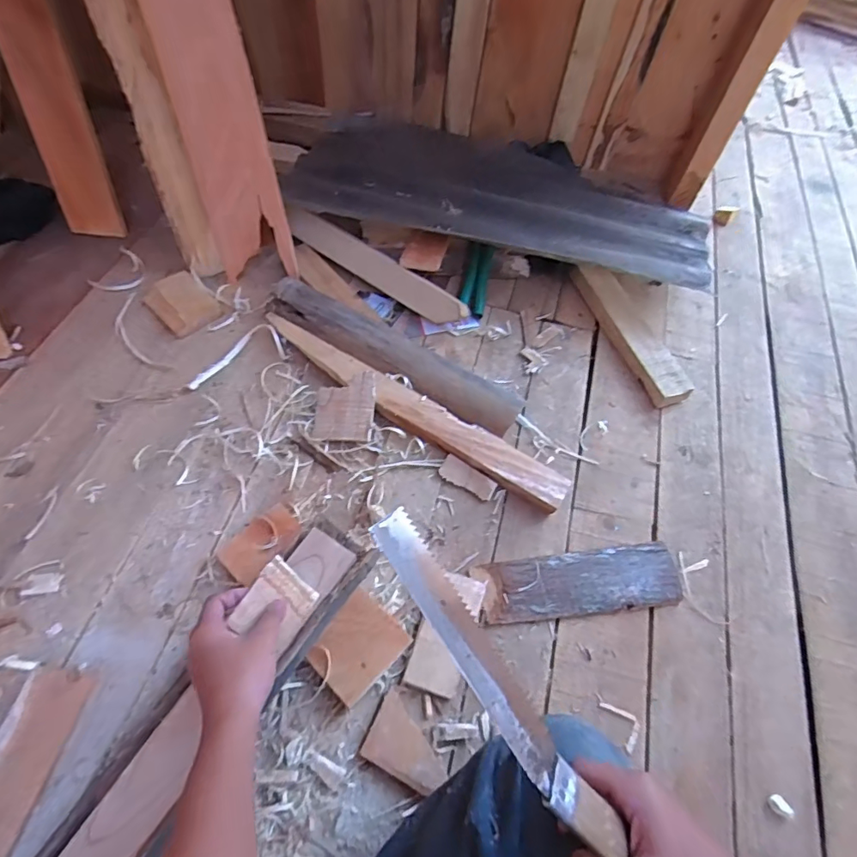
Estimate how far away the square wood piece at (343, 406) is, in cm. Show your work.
Edge pixels: (360, 372), (359, 443)
Actual size ≈ 10.0 cm
Size in pixels = √((360 − 359)² + (443 − 372)²) = 71 px
Focal length ≈ 500 px
Depth = focal length × actual size ÷ size in pixels = 500 × 10.0 ÷ 71 = 70.4 cm
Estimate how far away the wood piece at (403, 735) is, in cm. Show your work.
Edge pixels: (384, 696), (440, 785)
Actual size ≈ 10.9 cm
Size in pixels = √((440 − 384)² + (785 − 696)²) = 105 px
Depth = focal length × actual size ÷ size in pixels = 500 × 10.9 ÷ 105 = 51.9 cm
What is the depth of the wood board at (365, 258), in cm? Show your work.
Edge pixels: (286, 214), (460, 320)
Actual size ≈ 34.2 cm
Size in pixels = √((460 − 286)² + (320 − 214)²) = 204 px
Depth = focal length × actual size ÷ size in pixels = 500 × 34.2 ÷ 204 = 83.8 cm
